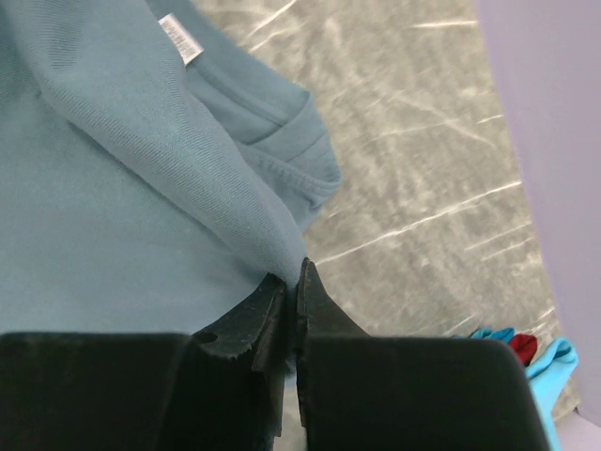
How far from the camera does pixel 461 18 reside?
289 mm

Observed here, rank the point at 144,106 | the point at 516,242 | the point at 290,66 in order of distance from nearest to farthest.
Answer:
the point at 144,106
the point at 290,66
the point at 516,242

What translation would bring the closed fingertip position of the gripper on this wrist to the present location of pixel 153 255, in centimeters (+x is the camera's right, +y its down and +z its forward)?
(-7.5, -0.2, 4.2)

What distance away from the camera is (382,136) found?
0.276 m

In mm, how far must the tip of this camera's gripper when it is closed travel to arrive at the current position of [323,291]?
42

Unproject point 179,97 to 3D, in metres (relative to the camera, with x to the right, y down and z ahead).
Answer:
(-0.048, -0.047, 0.138)

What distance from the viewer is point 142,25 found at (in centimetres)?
14.0

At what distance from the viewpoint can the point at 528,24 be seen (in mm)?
273

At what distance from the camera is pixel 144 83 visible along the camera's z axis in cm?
13.3

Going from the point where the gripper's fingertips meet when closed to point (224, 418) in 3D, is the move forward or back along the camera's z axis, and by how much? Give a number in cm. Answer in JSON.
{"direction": "back", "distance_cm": 9.9}

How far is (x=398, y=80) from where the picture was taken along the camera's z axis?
0.899 feet

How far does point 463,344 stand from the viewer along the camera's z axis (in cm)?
3.3

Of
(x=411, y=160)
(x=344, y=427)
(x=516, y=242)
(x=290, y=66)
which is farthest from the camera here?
(x=516, y=242)

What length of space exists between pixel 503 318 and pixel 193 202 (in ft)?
1.155

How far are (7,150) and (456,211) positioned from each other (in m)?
0.307

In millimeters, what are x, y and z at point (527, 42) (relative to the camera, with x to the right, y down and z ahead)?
(169, -139, 281)

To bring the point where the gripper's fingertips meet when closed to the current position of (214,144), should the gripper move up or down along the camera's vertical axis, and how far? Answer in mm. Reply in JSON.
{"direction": "up", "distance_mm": 48}

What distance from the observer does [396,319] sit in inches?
12.21

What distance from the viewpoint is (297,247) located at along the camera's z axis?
0.483 feet

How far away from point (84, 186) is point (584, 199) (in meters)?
0.375

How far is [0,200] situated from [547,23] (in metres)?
0.353

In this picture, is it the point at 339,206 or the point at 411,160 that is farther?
the point at 411,160

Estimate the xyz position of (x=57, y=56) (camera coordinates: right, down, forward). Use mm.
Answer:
(-88, -59, 128)

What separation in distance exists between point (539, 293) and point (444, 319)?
135mm

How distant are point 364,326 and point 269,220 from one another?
0.188 meters

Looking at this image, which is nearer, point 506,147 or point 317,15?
point 317,15

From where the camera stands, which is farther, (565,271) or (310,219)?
(565,271)
